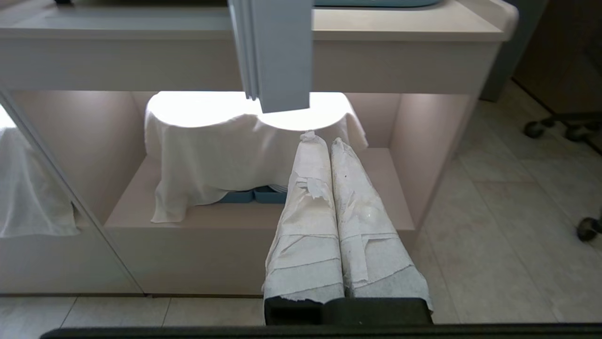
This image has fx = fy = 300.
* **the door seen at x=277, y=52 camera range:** 0.212 m
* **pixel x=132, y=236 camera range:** 0.821 m
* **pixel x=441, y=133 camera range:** 0.654 m
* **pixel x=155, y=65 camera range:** 0.497 m
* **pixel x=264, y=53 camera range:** 0.211 m
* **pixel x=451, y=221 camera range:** 1.321 m
